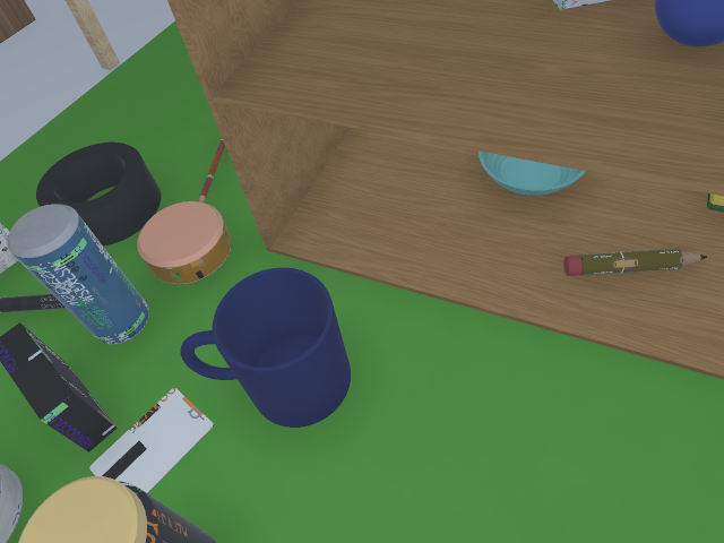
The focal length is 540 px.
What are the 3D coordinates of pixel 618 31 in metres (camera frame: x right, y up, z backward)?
(0.184, 0.173, -0.387)

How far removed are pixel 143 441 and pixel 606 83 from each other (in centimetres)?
43.1

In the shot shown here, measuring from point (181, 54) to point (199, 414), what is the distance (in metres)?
0.577

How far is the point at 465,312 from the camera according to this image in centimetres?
46.9

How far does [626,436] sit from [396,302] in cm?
20.7

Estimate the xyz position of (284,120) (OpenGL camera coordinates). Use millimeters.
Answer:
(-72, 139, -496)

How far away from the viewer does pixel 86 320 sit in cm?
45.4

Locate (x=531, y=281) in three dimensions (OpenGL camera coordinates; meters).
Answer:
(0.149, -0.008, -0.475)

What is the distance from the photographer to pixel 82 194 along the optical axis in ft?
1.993

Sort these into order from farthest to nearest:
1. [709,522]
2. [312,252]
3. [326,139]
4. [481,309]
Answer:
[326,139], [312,252], [481,309], [709,522]

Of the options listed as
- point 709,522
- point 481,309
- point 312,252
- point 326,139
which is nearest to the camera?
point 709,522

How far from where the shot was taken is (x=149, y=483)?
40.8cm

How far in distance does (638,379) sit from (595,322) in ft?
0.177

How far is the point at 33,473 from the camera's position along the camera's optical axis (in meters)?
0.424

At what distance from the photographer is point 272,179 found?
50.2cm

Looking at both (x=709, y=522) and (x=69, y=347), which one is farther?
(x=69, y=347)

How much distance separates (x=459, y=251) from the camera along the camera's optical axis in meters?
0.504

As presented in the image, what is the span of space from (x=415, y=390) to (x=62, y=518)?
253 mm

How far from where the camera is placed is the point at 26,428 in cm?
44.9

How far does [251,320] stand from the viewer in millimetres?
424

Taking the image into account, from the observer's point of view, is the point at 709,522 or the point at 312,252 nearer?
the point at 709,522

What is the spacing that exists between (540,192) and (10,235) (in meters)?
0.443
